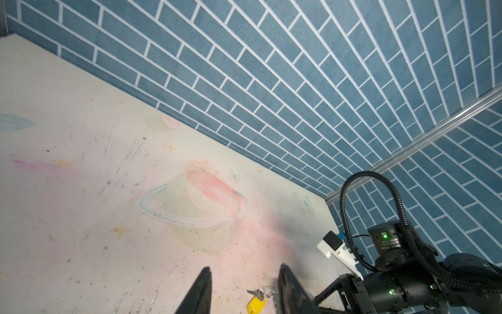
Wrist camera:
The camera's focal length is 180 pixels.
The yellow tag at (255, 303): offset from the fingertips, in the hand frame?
Right by 2.5 centimeters / down by 28.3 centimeters / forward by 13.9 centimeters
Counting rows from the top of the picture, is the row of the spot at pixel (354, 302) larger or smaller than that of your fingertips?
Larger
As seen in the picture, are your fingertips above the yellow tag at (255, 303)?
Yes
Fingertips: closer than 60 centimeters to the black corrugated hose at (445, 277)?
Yes
